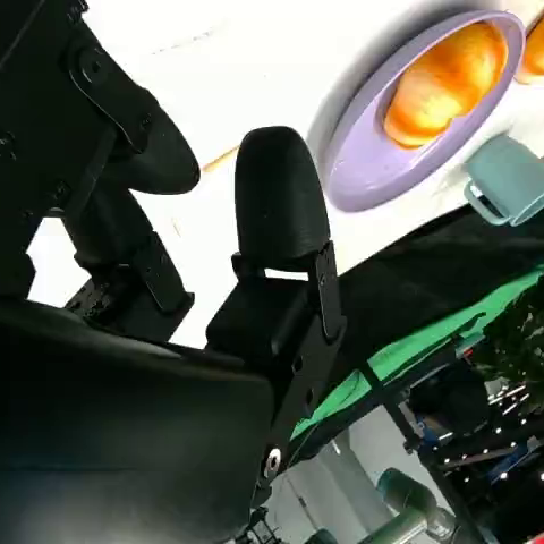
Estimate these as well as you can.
Q: Tell me how wide the teal mug is. Answer in centimetres. Round it. Answer in JSON.
A: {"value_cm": 11}
Q: How distant is the teal mug located at (517, 181) from the lilac plate located at (368, 170) in centimetres? Round it. Answer in JSON.
A: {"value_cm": 22}
Q: What's the distance to the lilac plate from the camera position in centimetres? Round it. Answer in JSON.
A: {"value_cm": 41}
